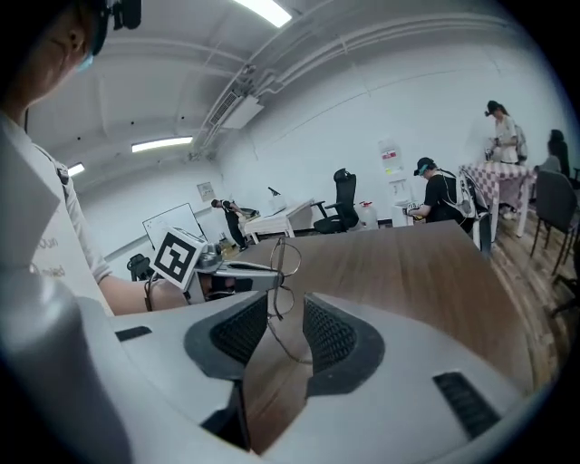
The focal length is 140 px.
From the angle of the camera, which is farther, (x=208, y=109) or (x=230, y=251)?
(x=230, y=251)

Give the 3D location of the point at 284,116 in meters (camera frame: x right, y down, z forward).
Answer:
(-0.043, -2.083, 2.159)

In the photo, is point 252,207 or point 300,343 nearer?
point 300,343

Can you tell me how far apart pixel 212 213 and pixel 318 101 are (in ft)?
12.445

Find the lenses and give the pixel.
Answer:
[284, 261]

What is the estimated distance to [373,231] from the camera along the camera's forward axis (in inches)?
22.62

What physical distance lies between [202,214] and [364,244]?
13.580 feet

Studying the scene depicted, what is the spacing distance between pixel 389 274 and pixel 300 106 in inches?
108.29

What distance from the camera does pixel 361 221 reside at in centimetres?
187.7

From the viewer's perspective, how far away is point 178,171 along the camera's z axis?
9.984 feet

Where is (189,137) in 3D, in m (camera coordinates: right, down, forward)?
(-1.861, -1.743, 2.037)

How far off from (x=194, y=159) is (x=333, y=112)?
149.68 inches

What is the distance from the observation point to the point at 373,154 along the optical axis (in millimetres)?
1650

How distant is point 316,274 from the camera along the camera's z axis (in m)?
0.472

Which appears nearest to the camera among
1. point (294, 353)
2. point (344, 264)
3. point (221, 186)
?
point (294, 353)

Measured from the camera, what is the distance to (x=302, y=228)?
9.301 ft

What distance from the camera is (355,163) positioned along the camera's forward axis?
1857mm

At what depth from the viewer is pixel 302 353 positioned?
0.231 m
